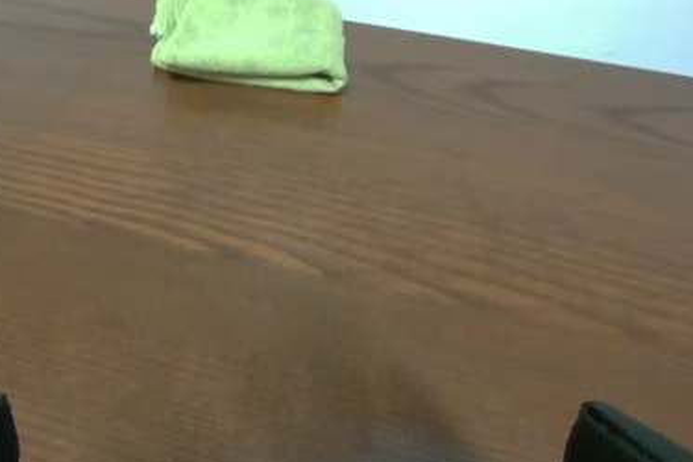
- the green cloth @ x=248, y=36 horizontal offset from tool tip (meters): left 0.031
